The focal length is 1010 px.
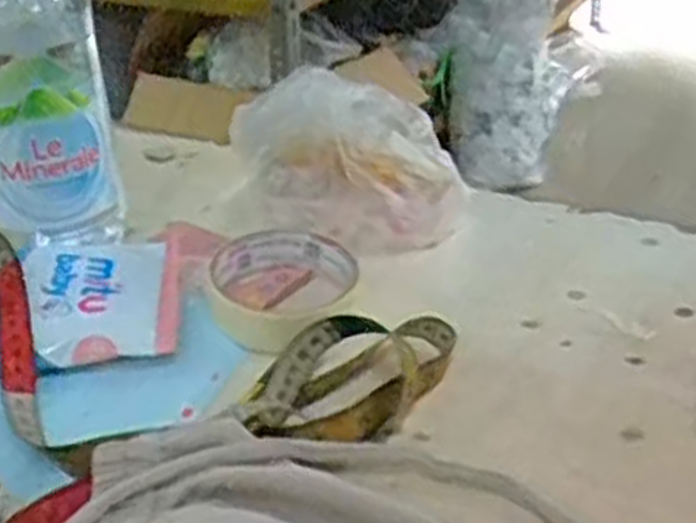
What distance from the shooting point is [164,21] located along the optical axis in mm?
1791

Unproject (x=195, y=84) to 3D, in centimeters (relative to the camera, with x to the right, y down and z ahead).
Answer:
(-28.9, -33.6, 187.5)

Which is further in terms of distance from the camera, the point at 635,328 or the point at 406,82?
the point at 406,82

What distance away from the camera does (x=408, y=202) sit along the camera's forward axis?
589mm

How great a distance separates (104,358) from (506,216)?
267 millimetres

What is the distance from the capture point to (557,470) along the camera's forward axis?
45.1cm

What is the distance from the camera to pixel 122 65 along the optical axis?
1.935m

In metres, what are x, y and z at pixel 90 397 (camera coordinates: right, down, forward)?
(-0.128, 0.067, 0.502)

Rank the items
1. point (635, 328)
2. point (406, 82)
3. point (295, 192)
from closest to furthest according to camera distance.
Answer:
point (635, 328), point (295, 192), point (406, 82)

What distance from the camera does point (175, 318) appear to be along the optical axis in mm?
548

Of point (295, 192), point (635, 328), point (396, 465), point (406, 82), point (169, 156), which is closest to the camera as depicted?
point (396, 465)

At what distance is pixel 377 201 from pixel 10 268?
0.697 ft

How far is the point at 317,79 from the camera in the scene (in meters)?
0.584

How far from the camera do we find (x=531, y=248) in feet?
2.003

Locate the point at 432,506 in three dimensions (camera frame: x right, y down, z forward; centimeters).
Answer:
(3.5, 10.1, 43.2)

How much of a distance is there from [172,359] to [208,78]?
1399 mm

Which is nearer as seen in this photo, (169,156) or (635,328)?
(635,328)

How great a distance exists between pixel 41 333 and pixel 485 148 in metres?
1.816

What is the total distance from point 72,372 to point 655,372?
0.952 ft

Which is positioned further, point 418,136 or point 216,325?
point 418,136

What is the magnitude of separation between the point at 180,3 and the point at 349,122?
4.118 ft

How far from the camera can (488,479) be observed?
44.1 cm

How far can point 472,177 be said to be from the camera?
7.392 feet
